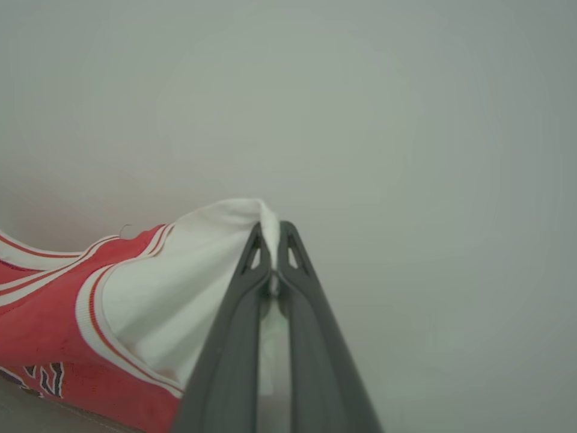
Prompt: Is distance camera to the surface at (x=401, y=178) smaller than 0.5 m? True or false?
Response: true

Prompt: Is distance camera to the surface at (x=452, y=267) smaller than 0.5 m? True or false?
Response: true

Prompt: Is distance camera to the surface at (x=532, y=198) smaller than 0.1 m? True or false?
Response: false

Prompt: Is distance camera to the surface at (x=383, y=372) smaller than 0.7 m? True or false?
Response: true

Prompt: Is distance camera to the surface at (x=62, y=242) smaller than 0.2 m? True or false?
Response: false

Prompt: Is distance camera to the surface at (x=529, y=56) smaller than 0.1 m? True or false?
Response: false

